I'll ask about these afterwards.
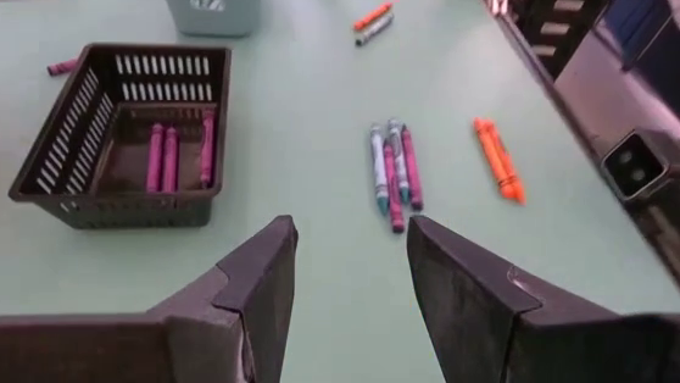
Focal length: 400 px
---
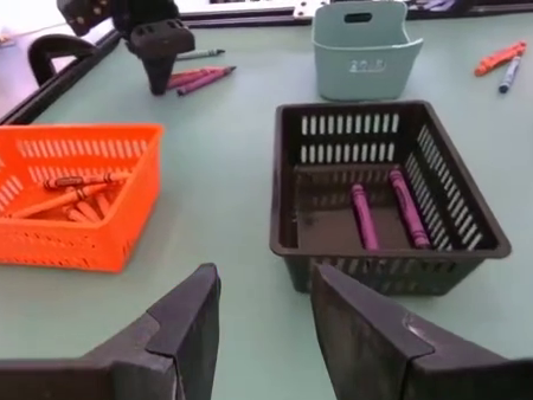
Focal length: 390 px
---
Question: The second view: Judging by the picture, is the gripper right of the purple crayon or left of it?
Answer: left

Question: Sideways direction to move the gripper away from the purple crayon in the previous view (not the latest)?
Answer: right

